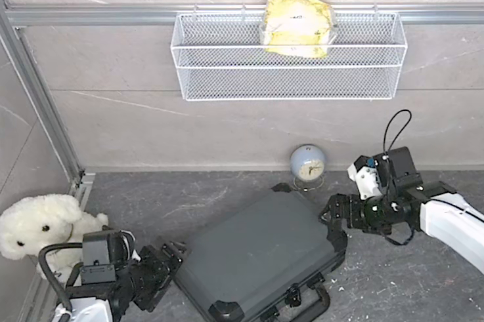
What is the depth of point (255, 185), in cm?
120.2
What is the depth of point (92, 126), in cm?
117.3
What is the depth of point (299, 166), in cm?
116.2
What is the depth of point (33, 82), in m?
1.03
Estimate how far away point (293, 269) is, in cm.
93.3
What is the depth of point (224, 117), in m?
1.16
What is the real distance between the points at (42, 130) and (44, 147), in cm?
4.4
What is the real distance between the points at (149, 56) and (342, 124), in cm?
47.4
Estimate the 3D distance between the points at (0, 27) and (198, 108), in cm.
42.0
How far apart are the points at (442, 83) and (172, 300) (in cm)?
75.9
